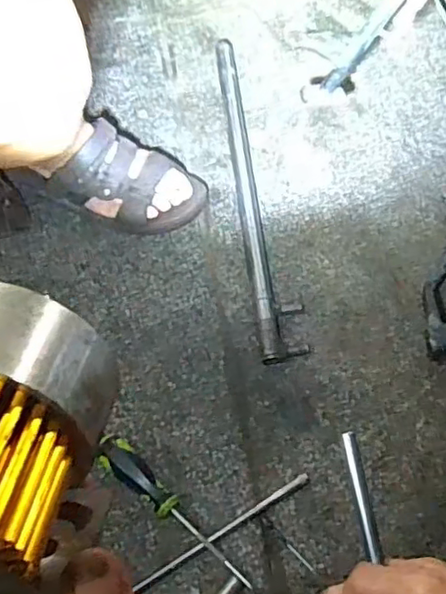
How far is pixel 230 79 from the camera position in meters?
0.899

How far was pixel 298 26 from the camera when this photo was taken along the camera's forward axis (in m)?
0.983

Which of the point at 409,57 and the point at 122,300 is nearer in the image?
the point at 122,300

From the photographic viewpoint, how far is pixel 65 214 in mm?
832

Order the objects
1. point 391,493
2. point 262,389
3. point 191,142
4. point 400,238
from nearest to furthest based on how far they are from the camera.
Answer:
point 391,493 < point 262,389 < point 400,238 < point 191,142

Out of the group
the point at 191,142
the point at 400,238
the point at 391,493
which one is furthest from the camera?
the point at 191,142

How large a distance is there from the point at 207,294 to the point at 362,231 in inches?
8.46

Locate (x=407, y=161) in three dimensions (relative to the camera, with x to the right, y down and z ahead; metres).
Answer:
(0.249, -0.181, 0.840)

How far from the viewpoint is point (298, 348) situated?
713 millimetres

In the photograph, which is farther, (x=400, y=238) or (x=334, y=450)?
(x=400, y=238)

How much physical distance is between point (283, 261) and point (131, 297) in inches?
7.54

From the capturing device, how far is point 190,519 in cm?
62.5

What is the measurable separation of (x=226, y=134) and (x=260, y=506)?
20.02 inches

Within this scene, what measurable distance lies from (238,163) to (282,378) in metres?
0.305

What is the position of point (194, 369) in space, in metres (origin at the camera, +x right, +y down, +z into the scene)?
(-0.033, 0.084, 0.712)

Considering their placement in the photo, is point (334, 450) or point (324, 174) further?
point (324, 174)

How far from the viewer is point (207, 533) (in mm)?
619

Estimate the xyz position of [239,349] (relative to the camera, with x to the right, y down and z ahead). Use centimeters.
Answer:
(2.0, 6.2, 72.0)

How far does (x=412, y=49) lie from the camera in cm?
93.6

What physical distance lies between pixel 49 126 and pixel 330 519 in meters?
0.451

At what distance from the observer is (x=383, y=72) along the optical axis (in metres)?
0.920

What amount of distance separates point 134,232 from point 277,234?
0.596 ft

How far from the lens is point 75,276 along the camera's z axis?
781mm
